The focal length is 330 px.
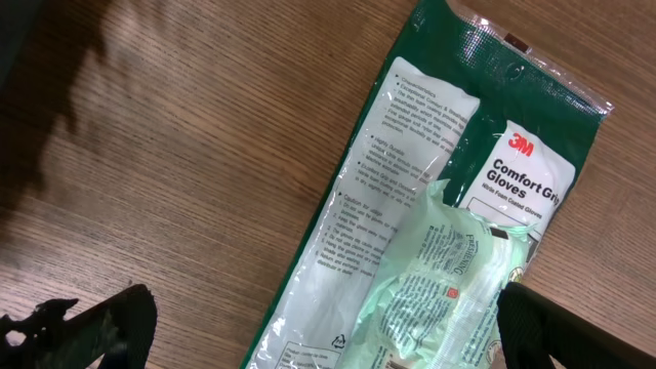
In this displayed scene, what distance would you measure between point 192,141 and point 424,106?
126 millimetres

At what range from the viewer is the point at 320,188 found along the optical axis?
0.605ft

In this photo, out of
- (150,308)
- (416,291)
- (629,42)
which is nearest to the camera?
(150,308)

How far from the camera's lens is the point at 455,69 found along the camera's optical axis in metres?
0.186

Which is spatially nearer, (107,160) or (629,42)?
(107,160)

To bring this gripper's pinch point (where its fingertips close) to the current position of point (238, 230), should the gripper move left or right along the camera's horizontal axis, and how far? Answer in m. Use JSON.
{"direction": "left", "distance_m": 0.048}

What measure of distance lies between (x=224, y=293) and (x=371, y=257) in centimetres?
8.3

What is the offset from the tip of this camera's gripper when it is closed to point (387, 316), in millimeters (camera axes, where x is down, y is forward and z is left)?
(30, 67, -30)

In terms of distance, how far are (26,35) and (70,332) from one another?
0.167m

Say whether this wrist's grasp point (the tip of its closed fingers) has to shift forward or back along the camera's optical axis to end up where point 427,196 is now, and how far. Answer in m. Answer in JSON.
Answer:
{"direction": "forward", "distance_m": 0.067}

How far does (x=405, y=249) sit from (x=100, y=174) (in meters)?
0.157

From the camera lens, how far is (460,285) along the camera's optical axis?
0.154 meters

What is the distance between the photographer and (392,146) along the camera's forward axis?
0.182 m

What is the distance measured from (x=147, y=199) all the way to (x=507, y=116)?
0.667ft

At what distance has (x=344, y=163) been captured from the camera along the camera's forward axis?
0.182 m

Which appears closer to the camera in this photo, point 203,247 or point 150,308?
point 150,308

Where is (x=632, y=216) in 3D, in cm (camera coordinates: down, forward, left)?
(2.0, 21.4, -19.7)

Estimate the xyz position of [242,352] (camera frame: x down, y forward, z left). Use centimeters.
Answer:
(9.4, 18.6, 4.9)

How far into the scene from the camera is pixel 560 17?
196 mm

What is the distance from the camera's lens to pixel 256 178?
0.179m

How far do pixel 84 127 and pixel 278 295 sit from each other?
0.132 metres

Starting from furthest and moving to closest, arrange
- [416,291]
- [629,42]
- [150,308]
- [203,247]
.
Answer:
[629,42] > [203,247] > [416,291] > [150,308]

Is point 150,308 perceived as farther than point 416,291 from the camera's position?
No

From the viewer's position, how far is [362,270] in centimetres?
18.8

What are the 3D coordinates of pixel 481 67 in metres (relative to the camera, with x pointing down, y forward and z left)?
(-0.067, 0.189, -0.087)

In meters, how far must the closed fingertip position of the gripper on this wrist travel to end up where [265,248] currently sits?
0.094

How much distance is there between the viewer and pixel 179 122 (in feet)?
0.563
